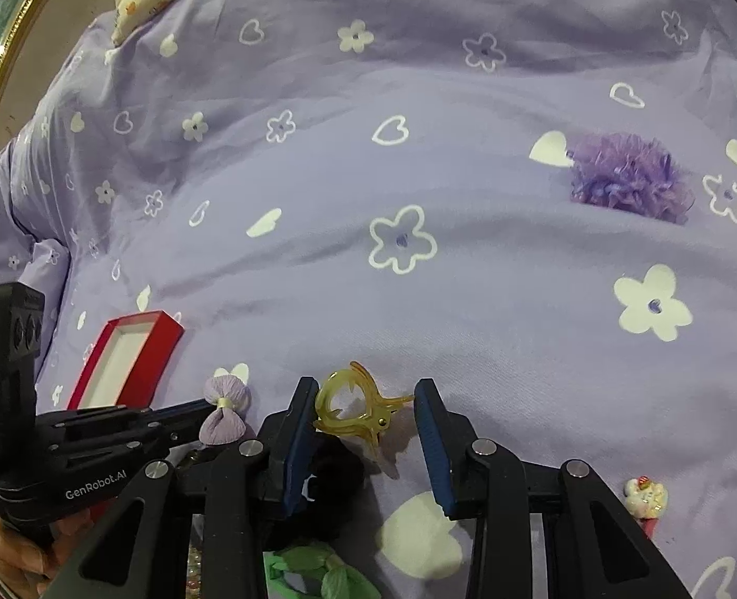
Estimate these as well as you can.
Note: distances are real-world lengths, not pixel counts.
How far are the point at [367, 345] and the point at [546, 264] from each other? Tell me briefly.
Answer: About 10.0 cm.
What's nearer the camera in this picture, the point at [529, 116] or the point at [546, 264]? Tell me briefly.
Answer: It looks like the point at [546, 264] is nearer.
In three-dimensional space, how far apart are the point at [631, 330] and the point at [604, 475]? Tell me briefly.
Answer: Around 6.4 cm.
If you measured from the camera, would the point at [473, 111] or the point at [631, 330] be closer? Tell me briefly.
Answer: The point at [631, 330] is closer to the camera.
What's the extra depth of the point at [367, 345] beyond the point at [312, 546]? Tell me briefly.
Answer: Close to 6.2 cm.
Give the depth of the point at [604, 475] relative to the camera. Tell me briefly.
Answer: Around 8.4 cm.
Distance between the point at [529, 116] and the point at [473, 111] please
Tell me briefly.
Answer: roughly 5.0 cm
